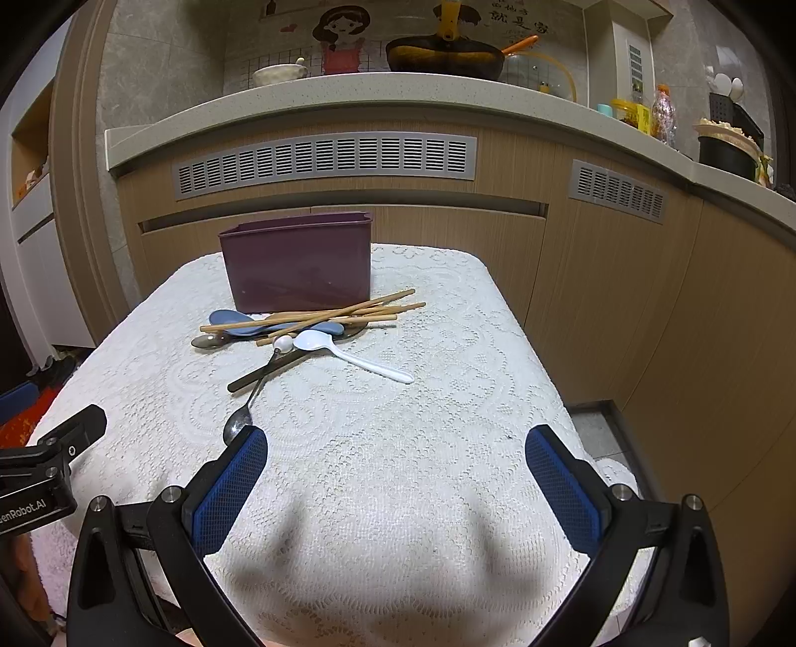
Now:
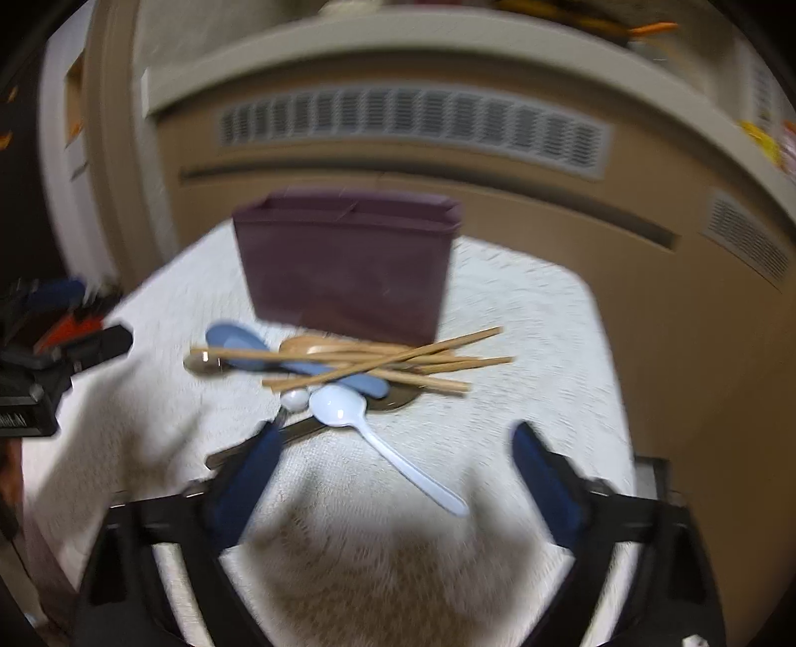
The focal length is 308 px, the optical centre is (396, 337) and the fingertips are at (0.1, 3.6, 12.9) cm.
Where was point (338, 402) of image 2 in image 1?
[313, 337]
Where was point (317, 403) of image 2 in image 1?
[299, 341]
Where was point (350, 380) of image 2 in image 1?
[318, 326]
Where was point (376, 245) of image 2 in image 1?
[322, 240]
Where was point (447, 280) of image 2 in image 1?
[372, 268]
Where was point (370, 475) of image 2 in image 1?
[344, 373]
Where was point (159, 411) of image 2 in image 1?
[177, 380]
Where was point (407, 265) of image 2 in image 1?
[343, 250]
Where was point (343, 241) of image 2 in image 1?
[300, 241]
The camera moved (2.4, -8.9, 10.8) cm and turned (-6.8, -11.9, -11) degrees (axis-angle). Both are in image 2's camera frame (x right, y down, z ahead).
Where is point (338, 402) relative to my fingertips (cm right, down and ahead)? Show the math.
In image 1: (313, 337)
Lens distortion: small
With the camera's turn undone = (313, 337) rotated by (6.8, 11.9, 11) degrees = (383, 291)
Disparity in y = 291 - 402 = -111 px
Pixels from centre = 291 - 337 = -46 px
Depth = (focal length * move down - pixels from centre * move ahead) / disparity = (308 * (-8.9) - (-46) * 10.8) / (-111) = (-2741.2 - (-496.8)) / (-111) = -2244.4 / (-111) = 20.2 cm
Right of the camera ≈ -3.9 cm
Down from the camera ≈ 4.4 cm
From the fingertips = (right, down, depth) - fingertips = (-3.9, 4.4, 20.2) - (0.1, 3.6, 12.9) = (-4.0, 0.8, 7.3) cm
Would closing now pinch that exact spot? no
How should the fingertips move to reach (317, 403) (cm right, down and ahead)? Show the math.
In image 1: (299, 341)
Lens distortion: small
With the camera's turn undone = (299, 341) rotated by (6.8, 11.9, 11) degrees = (370, 293)
Disparity in y = 293 - 403 = -110 px
Pixels from centre = 293 - 337 = -44 px
Depth = (focal length * move down - pixels from centre * move ahead) / disparity = (308 * (-8.9) - (-44) * 10.8) / (-110) = (-2741.2 - (-475.2)) / (-110) = -2266 / (-110) = 20.6 cm
Right of the camera ≈ -5.5 cm
Down from the camera ≈ 4.6 cm
From the fingertips = (right, down, depth) - fingertips = (-5.5, 4.6, 20.6) - (0.1, 3.6, 12.9) = (-5.6, 1.0, 7.7) cm
Would closing now pinch that exact spot? no
